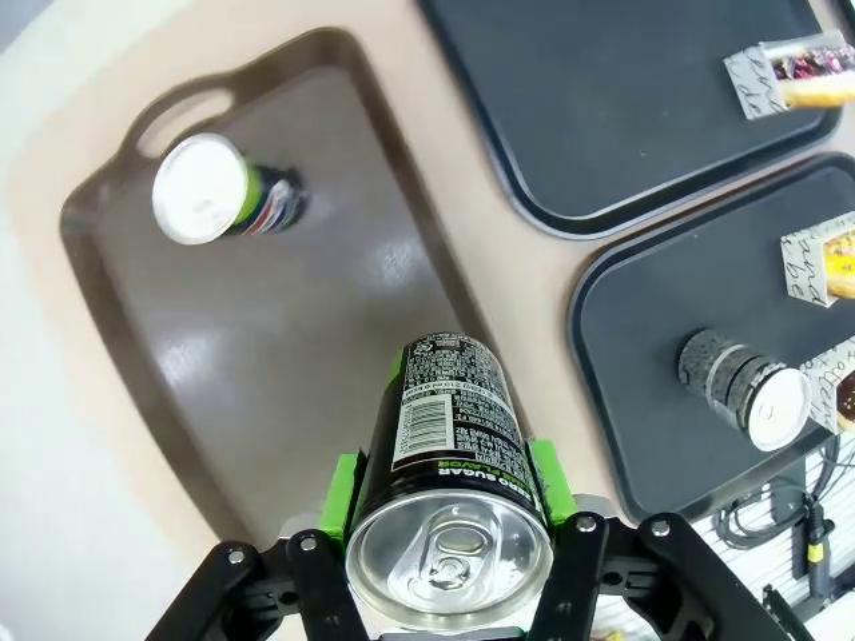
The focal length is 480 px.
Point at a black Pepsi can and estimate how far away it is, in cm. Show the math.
Position in the image: (448, 414)
Endpoints: (362, 481), (535, 481)
Size in the image = 535 − 362 = 173 px
Actual size ≈ 4.5 cm
Depth = focal length × actual size / size in the image = 480 × 4.5 / 173 = 12.5 cm
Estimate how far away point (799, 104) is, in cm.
23.8
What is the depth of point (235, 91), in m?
0.30
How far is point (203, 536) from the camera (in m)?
0.41
